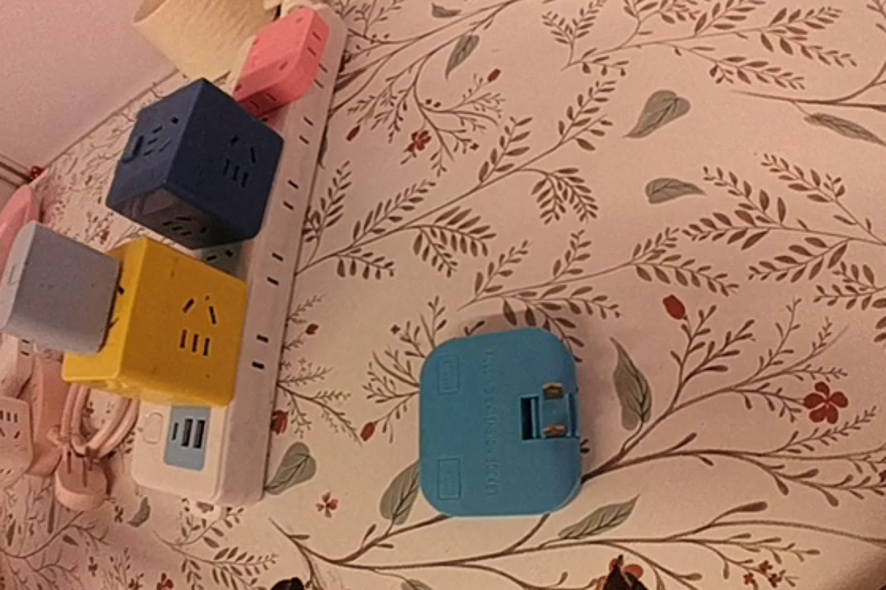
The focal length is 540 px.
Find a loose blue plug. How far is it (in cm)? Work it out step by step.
Pixel: (500, 424)
Edge pixels: (500, 332), (500, 516)
Size in the image = 516 - 332 = 184 px
Actual size ≈ 6.3 cm
Depth = focal length * actual size / size in the image = 540 * 6.3 / 184 = 18.5 cm
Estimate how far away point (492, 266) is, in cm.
21.9
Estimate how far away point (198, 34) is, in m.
0.339
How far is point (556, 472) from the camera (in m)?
0.168
